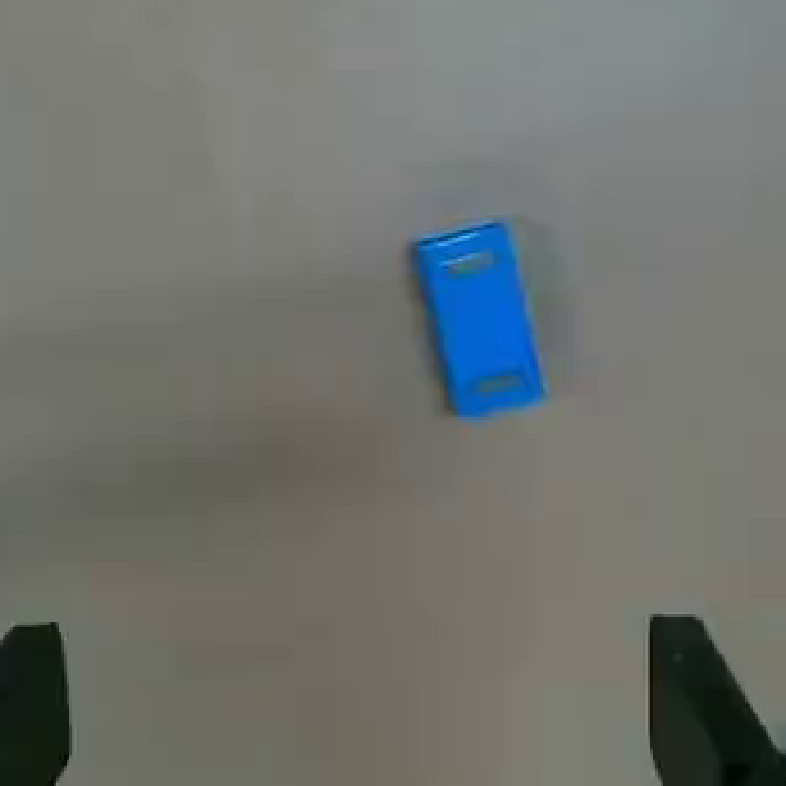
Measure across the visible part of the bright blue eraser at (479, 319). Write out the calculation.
Physical size ≈ 11.1 cm
Edge pixels: (458, 228), (501, 412)
Size in pixels = √((501 - 458)² + (412 - 228)²) = 189 px
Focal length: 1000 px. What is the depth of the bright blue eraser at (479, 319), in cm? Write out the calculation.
Depth = focal length · physical size / size in pixels = 1000 · 11.1 / 189 = 58.7 cm
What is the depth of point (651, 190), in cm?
59.6
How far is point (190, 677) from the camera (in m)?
0.629
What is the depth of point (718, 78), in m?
0.588
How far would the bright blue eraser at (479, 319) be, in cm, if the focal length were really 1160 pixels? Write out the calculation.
Depth = focal length · physical size / size in pixels = 1160 · 11.1 / 189 = 68.1 cm
